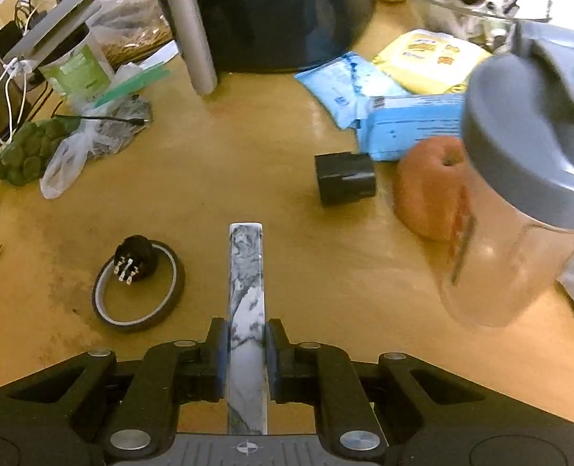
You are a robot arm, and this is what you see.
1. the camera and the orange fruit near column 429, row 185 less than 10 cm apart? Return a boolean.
false
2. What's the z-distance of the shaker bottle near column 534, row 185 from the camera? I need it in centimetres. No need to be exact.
roughly 12 cm
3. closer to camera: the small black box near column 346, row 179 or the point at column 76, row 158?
the small black box near column 346, row 179
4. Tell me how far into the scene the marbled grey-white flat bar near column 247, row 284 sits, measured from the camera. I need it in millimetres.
roughly 130 mm
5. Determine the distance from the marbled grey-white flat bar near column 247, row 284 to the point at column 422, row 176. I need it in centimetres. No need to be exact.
roughly 18 cm
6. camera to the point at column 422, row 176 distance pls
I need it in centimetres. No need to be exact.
roughly 26 cm
